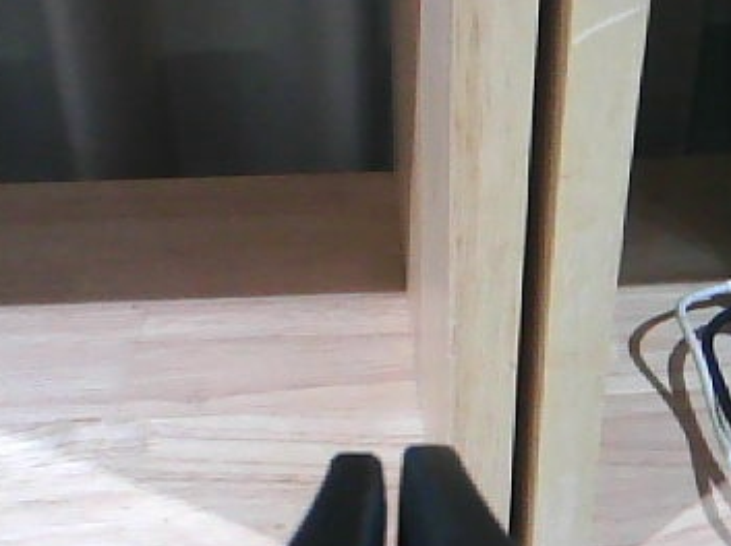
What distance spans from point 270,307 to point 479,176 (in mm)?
220

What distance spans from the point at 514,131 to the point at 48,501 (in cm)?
20.6

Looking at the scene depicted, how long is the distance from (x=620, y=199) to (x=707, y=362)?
0.162 metres

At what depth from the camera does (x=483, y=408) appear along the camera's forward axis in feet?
0.844

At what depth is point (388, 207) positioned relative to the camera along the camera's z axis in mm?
506

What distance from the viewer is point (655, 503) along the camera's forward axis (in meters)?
0.331

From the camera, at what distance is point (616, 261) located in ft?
0.796

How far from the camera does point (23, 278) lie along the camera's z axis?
46.1cm

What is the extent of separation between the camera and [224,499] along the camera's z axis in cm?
33.3

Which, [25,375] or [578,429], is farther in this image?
[25,375]

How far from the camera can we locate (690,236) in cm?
48.1

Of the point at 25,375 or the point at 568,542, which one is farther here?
the point at 25,375

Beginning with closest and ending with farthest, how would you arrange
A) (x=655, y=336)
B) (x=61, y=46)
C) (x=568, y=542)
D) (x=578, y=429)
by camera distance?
(x=578, y=429)
(x=568, y=542)
(x=655, y=336)
(x=61, y=46)

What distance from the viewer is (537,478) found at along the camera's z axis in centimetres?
27.7

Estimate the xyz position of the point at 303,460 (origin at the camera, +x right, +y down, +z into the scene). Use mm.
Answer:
(-21, 64, 348)

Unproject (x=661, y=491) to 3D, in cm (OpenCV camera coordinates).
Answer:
(9.8, 7.2, 33.6)

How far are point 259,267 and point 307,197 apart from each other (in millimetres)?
72

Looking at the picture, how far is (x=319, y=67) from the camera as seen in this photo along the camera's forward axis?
617 mm

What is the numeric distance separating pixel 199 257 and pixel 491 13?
0.285 metres

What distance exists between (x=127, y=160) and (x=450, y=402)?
435 millimetres

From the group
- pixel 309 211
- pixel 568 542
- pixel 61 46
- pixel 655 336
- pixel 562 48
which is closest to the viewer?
pixel 562 48

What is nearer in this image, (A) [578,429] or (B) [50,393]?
(A) [578,429]

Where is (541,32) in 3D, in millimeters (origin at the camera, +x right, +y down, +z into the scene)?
(39, -53, 224)
